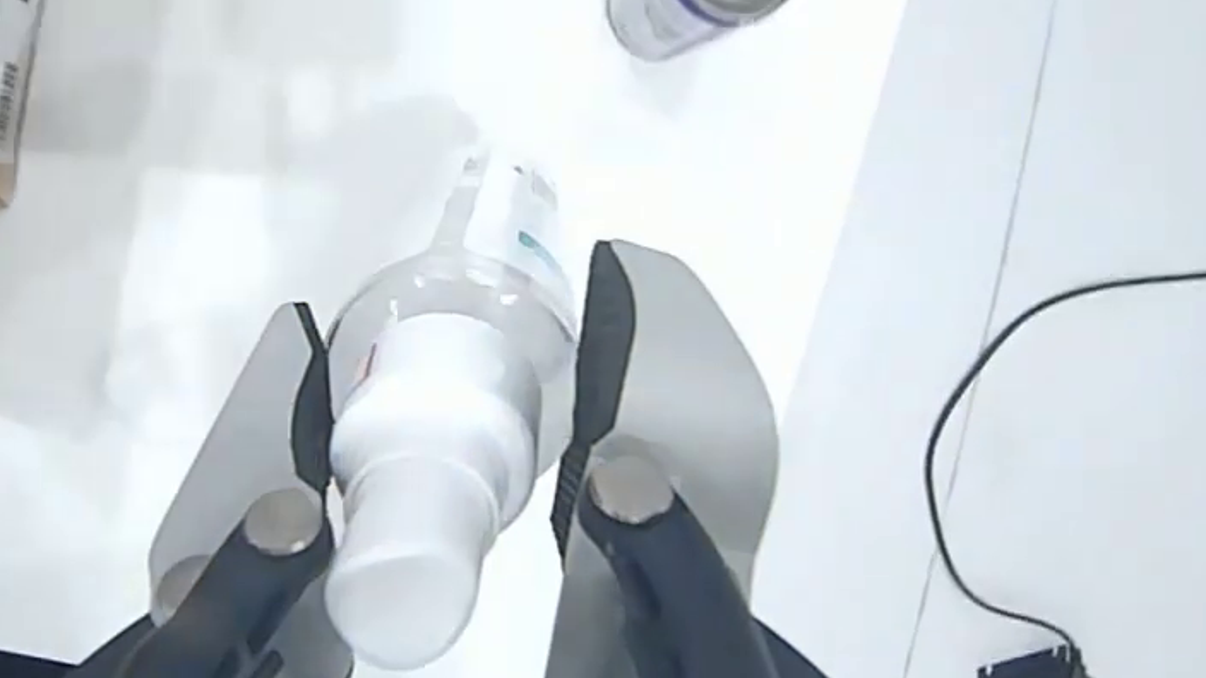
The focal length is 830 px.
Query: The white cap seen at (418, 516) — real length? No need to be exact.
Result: 2 centimetres
